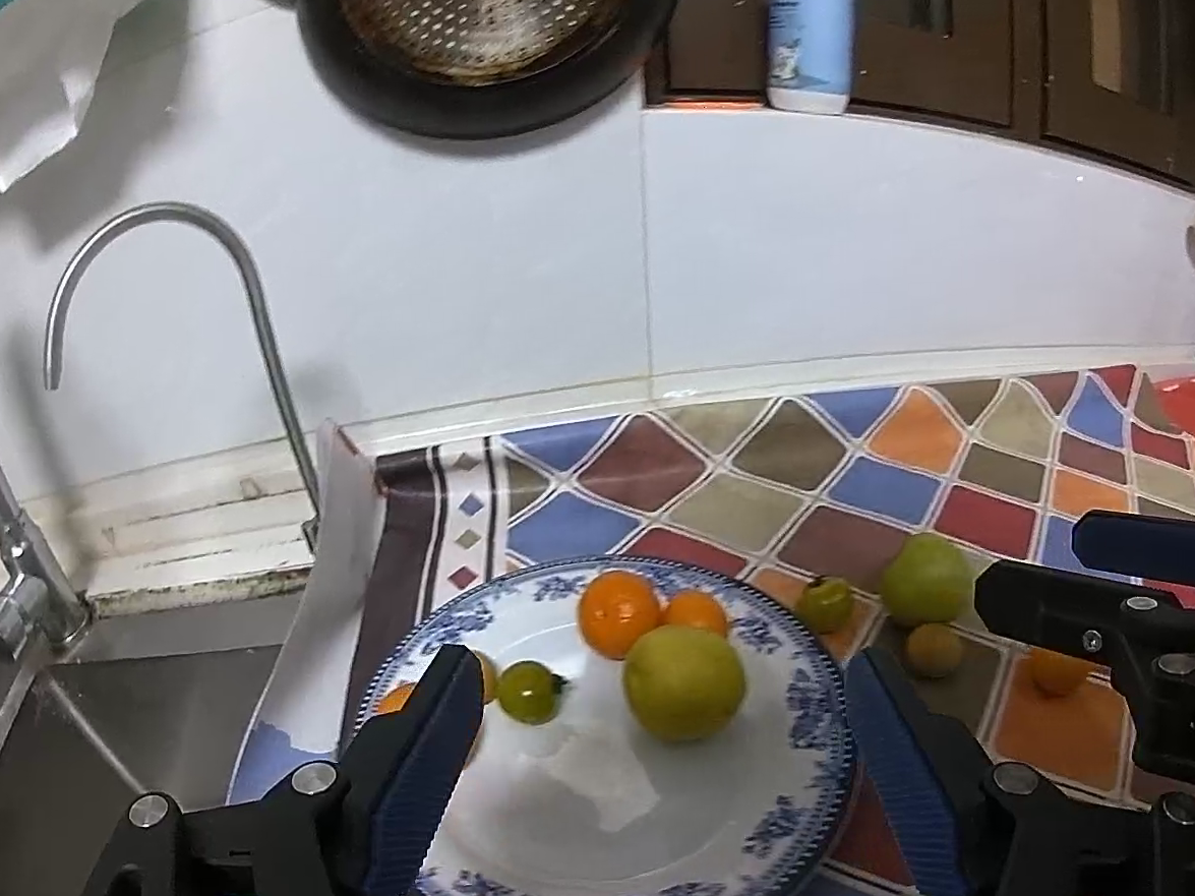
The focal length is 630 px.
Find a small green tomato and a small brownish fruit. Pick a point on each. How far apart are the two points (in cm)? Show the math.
Small green tomato: at (528, 693), depth ≈ 25.4 cm
Small brownish fruit: at (933, 648), depth ≈ 27.2 cm
Difference in the image plane ≈ 18.6 cm
Depth difference = 27.2 - 25.4 = 1.8 cm
Straight-line distance = √(difference in the image plane² + depth difference²) = √(18.6² + 1.8²) = 18.7 cm
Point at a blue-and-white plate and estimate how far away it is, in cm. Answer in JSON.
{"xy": [773, 830], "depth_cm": 20.9}
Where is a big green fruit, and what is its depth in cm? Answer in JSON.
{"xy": [927, 580], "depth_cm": 28.4}
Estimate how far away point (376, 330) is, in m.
0.375
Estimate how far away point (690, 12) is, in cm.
36.4
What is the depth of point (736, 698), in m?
0.243
